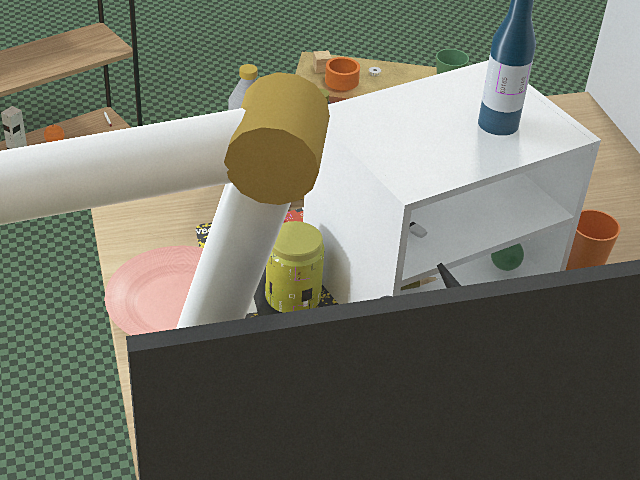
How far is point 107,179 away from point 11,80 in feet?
6.975

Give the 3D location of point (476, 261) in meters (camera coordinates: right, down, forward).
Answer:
(0.257, 0.035, 1.739)

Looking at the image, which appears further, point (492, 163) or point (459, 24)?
point (459, 24)

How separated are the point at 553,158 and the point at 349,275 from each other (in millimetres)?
347

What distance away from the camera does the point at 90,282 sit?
9.412 ft

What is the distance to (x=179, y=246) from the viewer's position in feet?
5.615

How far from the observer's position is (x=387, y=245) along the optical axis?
146.5cm

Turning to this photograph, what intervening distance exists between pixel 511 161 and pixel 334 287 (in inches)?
13.96

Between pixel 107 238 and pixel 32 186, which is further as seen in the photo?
pixel 107 238

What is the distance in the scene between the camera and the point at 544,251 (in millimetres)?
1709

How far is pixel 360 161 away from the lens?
4.795ft

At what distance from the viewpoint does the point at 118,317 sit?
62.49 inches

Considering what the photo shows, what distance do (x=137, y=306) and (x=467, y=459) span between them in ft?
2.125

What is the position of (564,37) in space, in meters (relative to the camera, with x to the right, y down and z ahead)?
(0.935, -0.774, 4.048)

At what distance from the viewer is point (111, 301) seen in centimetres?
161.1

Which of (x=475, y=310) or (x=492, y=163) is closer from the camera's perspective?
(x=475, y=310)

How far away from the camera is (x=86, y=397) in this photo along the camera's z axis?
2.560 m

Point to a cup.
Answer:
(598,242)
